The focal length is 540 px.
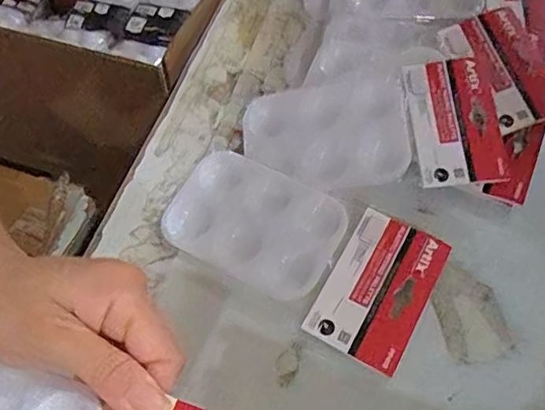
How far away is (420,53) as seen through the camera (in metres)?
0.434

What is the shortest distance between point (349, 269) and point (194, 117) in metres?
0.197

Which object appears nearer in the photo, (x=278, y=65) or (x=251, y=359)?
(x=251, y=359)

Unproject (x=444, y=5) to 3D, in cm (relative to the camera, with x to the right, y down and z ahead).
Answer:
(15.3, -17.7, 47.9)

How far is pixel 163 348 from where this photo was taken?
0.230m

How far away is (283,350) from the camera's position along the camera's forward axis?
1.138 ft

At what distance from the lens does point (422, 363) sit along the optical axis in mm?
341

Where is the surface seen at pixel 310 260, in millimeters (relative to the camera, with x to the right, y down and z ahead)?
(26, 38, 370)

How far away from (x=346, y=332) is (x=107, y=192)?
35.7 centimetres

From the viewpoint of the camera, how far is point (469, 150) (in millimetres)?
398

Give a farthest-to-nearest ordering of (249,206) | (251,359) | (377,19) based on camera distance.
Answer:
(377,19) → (249,206) → (251,359)

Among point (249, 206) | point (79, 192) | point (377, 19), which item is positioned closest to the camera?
point (249, 206)

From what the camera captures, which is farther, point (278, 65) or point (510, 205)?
point (278, 65)

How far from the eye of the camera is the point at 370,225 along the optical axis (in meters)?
0.380

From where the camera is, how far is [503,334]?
1.160 feet

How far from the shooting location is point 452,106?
407mm

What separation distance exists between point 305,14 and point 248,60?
86mm

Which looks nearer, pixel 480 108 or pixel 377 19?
pixel 480 108

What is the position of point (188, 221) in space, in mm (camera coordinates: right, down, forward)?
(-61, 12, 395)

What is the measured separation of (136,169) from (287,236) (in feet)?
0.468

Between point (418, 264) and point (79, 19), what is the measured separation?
709 mm

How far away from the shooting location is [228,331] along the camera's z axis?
354 millimetres

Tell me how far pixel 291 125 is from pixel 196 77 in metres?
0.122
